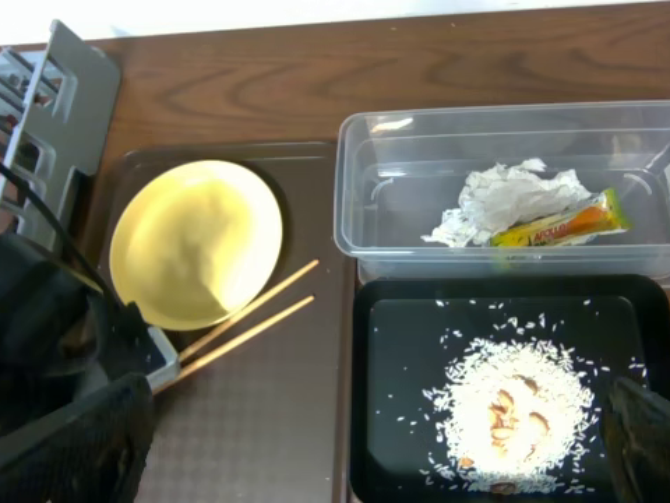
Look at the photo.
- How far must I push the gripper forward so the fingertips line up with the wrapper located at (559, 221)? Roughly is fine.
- 13 in
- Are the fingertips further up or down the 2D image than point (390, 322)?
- Down
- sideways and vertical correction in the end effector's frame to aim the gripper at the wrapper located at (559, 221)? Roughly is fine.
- Right 7 in, then down 3 in
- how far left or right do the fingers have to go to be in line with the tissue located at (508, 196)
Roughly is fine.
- Right 5 in
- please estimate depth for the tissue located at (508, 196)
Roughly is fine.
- 17 in
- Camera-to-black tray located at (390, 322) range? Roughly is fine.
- 17 in
